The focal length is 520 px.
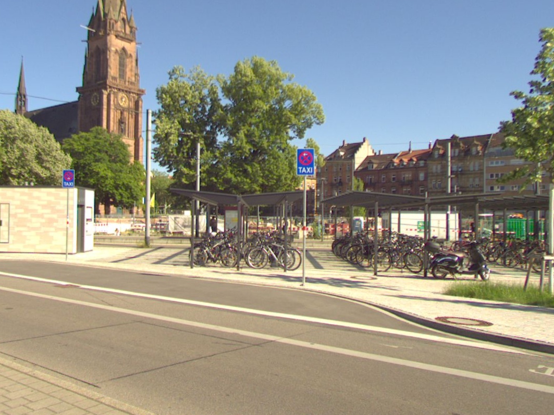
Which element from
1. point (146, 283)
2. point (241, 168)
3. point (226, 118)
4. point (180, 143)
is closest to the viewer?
point (146, 283)

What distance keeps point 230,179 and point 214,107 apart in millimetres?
12163

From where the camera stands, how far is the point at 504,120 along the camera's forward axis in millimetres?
12856

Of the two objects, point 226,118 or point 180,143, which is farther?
point 180,143

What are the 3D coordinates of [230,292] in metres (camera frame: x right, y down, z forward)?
(-1.03, 1.80, 11.32)

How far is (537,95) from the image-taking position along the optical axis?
1186 centimetres

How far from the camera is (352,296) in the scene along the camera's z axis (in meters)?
10.9

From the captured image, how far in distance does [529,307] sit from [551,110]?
4105mm

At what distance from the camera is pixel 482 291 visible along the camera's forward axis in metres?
12.4

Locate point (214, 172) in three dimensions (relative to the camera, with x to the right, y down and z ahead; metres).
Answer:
(-7.22, -3.92, 58.83)

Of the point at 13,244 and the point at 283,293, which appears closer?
the point at 283,293

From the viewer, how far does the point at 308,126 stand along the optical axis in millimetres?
62209

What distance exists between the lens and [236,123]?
59471 millimetres

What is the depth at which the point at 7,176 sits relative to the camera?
7445 cm

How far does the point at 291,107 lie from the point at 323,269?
156 feet

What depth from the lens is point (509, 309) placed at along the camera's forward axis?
1028 centimetres

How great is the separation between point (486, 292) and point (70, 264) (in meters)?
12.5

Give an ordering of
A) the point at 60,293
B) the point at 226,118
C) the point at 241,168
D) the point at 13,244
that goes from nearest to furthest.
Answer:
the point at 60,293, the point at 13,244, the point at 226,118, the point at 241,168

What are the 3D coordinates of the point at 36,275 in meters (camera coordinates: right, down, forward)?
(-6.78, 1.87, 13.95)

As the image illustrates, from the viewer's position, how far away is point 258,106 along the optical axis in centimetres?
5705

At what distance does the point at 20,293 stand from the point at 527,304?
10.4 meters

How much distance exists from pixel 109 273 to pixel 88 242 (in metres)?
9.32
